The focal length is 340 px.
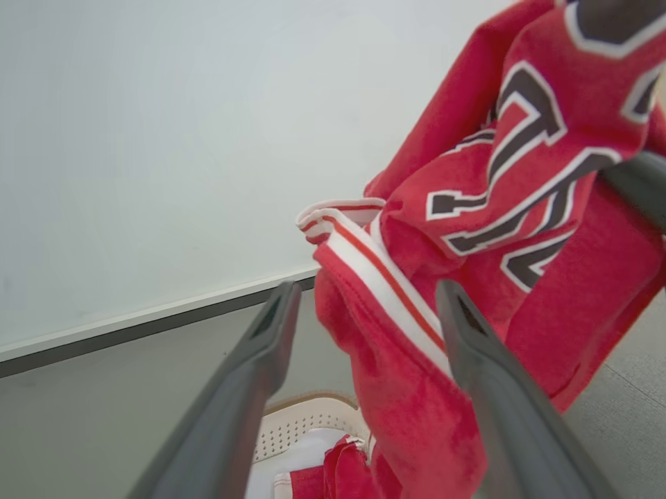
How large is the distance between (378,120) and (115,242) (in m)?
0.568

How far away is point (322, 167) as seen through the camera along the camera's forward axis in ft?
2.436

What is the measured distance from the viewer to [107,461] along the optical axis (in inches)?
20.79

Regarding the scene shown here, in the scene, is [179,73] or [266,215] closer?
[179,73]

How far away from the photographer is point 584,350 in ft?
0.458

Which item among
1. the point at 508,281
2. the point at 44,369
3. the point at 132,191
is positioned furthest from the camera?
the point at 44,369

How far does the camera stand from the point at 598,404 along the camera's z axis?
14.05 inches

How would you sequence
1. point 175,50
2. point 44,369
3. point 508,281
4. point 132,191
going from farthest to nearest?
1. point 44,369
2. point 132,191
3. point 175,50
4. point 508,281

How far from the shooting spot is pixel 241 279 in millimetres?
792

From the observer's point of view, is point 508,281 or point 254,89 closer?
point 508,281

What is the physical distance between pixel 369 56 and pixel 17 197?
0.628m

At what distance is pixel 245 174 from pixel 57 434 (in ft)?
1.786

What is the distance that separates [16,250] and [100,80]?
298 mm

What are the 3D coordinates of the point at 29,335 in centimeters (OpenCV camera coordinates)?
(-54.4, 15.4, 61.8)

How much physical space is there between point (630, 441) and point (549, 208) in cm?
42.2

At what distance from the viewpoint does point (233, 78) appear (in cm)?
57.3

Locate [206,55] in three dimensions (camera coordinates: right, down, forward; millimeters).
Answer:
(-194, -298, 540)

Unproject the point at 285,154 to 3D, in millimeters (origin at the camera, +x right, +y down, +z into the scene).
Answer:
(-93, -187, 686)

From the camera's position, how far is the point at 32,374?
2.098 ft

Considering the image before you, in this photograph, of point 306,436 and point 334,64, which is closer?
point 306,436

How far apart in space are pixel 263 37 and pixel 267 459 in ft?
2.192

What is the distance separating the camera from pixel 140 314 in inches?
27.61

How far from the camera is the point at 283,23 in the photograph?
0.565 metres
